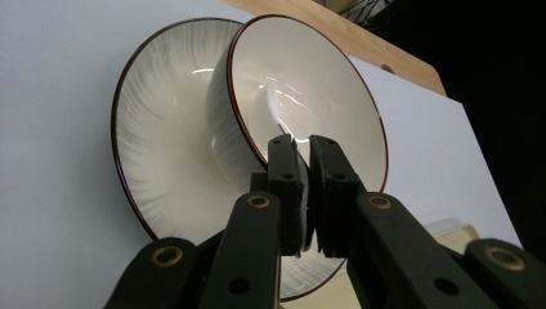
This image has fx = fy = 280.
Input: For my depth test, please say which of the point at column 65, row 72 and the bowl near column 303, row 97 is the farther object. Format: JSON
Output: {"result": "bowl near column 303, row 97"}
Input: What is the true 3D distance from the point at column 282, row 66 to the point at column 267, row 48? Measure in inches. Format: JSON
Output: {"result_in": 0.7}
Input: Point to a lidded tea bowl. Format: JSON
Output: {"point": null}
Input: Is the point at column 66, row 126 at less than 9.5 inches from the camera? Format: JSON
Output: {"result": true}
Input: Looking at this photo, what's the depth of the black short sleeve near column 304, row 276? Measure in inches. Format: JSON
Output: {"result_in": null}
